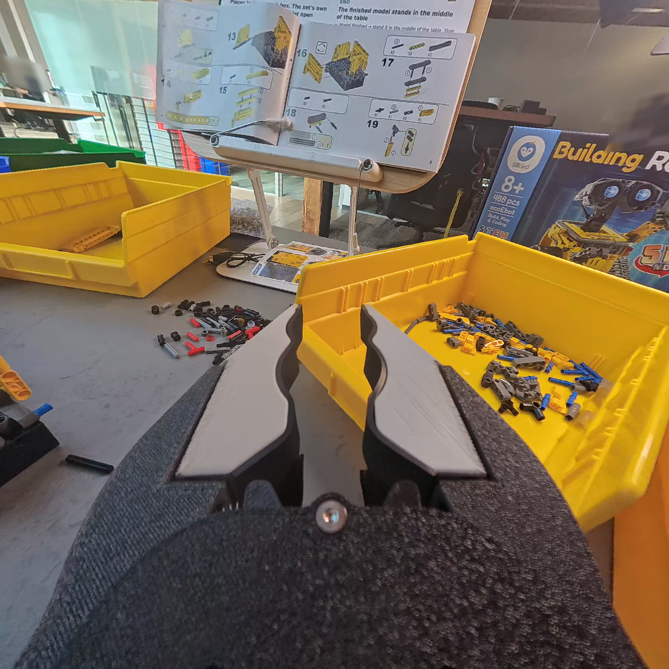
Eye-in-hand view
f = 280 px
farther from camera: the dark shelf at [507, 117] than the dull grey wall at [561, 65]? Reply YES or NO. NO
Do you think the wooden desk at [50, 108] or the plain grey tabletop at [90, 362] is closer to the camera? The plain grey tabletop
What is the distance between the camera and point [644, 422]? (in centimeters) About 13.1 centimeters
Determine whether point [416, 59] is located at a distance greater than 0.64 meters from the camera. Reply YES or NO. NO
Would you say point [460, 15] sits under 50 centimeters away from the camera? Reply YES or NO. YES
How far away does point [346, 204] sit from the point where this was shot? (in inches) About 146.4 inches
